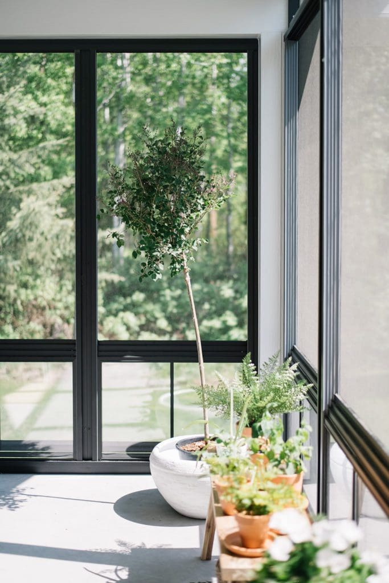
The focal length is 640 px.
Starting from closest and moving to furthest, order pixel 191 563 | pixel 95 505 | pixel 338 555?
pixel 338 555 < pixel 191 563 < pixel 95 505

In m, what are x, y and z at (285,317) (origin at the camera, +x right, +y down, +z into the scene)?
(0.55, 0.16, 3.91)

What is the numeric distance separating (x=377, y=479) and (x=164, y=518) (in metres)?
1.88

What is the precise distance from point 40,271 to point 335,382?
2275 mm

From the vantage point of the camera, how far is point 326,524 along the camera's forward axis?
5.23 feet

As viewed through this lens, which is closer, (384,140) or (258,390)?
(384,140)

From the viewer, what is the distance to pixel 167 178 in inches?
136

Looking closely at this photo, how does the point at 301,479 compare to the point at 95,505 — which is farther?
the point at 95,505

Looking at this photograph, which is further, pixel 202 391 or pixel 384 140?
pixel 202 391

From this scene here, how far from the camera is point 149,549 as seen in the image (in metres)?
3.13

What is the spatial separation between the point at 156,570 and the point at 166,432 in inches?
53.2

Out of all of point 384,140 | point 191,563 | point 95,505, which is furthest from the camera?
point 95,505

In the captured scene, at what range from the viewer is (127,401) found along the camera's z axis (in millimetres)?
4207

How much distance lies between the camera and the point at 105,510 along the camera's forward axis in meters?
3.59

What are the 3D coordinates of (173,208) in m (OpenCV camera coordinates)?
(-0.11, -0.45, 3.51)

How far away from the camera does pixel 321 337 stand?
2627 millimetres

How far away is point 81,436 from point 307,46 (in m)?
2.74

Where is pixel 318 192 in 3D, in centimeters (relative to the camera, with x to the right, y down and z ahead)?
(59, -47, 305)

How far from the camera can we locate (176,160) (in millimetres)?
3486

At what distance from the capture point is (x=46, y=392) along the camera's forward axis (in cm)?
421

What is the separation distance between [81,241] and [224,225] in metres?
0.93

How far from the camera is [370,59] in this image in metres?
2.39

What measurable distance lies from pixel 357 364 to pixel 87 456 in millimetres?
2336
